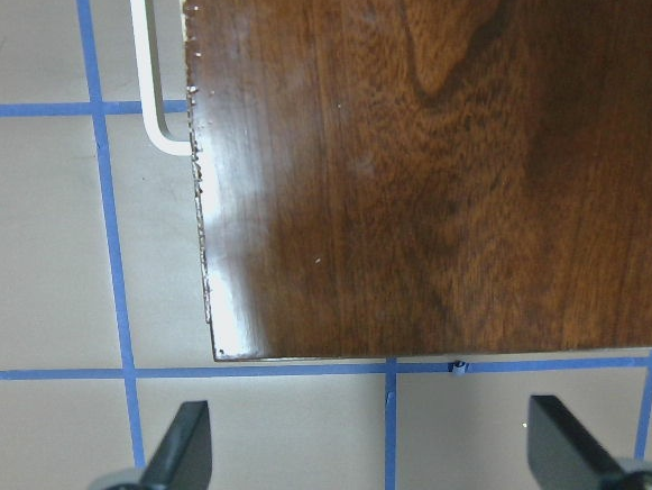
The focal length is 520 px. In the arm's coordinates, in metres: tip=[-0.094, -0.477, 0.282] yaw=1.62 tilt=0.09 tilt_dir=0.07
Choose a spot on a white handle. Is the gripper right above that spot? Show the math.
White handle: pixel (147, 62)
Going straight down, the gripper lands at: (353, 314)
Error right in the image: about -0.108 m
Error up in the image: about 0.119 m
Image right, in the arm's axes = (cos(yaw), sin(yaw)) = (cos(1.62), sin(1.62)) = (-0.049, 0.999)
Image up, in the arm's axes = (-sin(yaw), cos(yaw)) = (-0.999, -0.049)
Move = error right * image right + error up * image up = -0.108 * (-0.049, 0.999) + 0.119 * (-0.999, -0.049) = (-0.114, -0.114) m
New position = tip + move = (-0.094, -0.477) + (-0.114, -0.114) = (-0.208, -0.591) m
Length of the move = sqrt((-0.114)^2 + (-0.114)^2) = 0.161 m
Lined up (within 0.02 m)? 0.161 >= 0.02, so no
